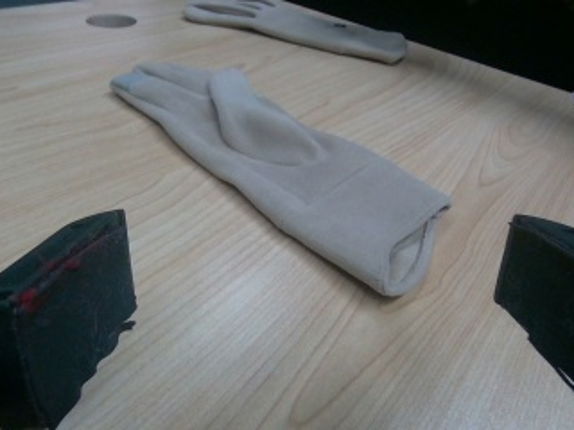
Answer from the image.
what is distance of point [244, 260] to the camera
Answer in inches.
~6.6 in.
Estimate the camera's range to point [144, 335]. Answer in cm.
~13.5 cm.
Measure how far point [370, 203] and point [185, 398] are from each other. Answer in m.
~0.133 m.
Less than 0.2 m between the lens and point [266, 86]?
No.
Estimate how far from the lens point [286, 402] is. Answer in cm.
~12.5 cm.
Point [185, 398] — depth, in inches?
~4.8 in.
